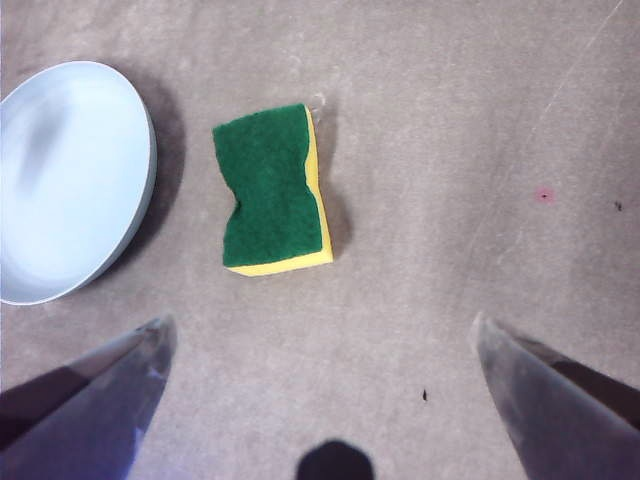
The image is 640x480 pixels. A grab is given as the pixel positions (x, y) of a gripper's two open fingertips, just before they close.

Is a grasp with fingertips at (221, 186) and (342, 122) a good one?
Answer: Yes

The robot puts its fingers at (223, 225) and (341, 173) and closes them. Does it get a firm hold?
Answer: Yes

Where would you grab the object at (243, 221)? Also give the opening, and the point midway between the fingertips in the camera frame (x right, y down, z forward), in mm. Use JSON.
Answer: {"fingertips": [[230, 208], [340, 186]], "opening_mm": 75, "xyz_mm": [-28, -26, 284]}

